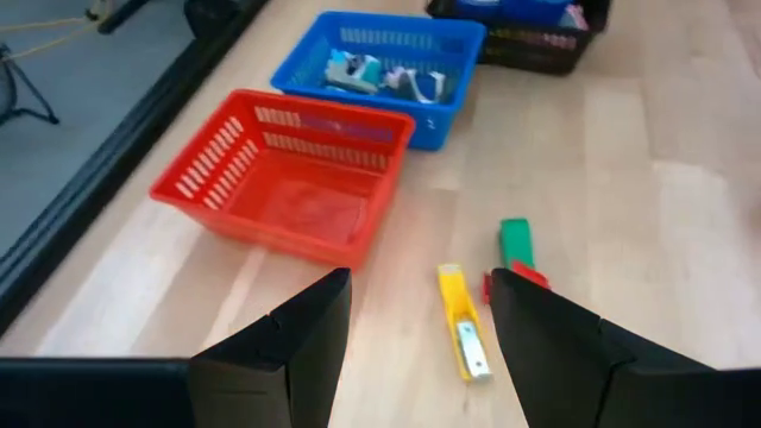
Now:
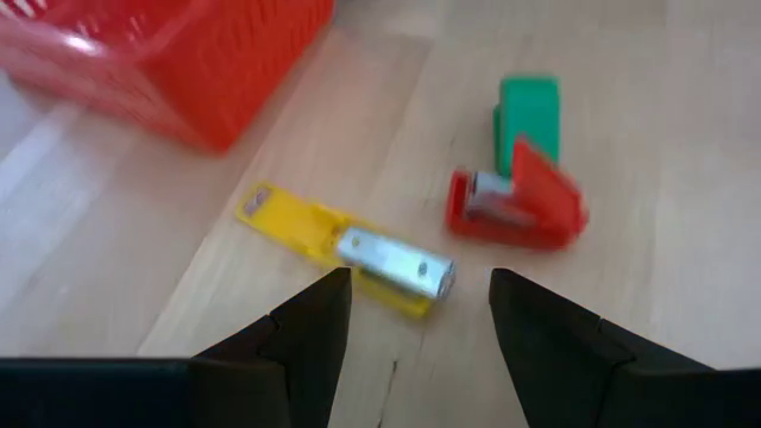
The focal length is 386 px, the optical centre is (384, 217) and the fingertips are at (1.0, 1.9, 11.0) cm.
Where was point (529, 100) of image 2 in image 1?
[516, 231]
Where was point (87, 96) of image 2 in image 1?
[270, 244]
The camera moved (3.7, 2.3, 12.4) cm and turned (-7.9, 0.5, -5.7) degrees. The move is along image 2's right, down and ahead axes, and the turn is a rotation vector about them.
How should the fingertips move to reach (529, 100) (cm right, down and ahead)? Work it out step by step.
In image 1: (516, 231)
Lens distortion: small
Corrected for the turn = (516, 231) rotated by (7.9, -0.5, 5.7) degrees = (513, 191)
Shift in y = 191 - 100 = 91 px
Pixels from centre = 191 - 217 = -26 px
Depth = (focal length * move down - pixels from centre * move ahead) / shift = (386 * 2.3 - (-26) * 12.4) / 91 = (887.8 - (-322.4)) / 91 = 1210.2 / 91 = 13.3 cm
Right of the camera = (x - centre x) * depth / focal length = (529 - 384) * 13.3 / 386 = 5.0 cm
Down from the camera = (y - centre y) * depth / focal length = (100 - 217) * 13.3 / 386 = -4.0 cm
Offset = (right, down, depth) - fingertips = (5.0, -4.0, 13.3) - (1.0, 1.9, 11.0) = (4.0, -5.9, 2.3) cm
Between the fingers? no
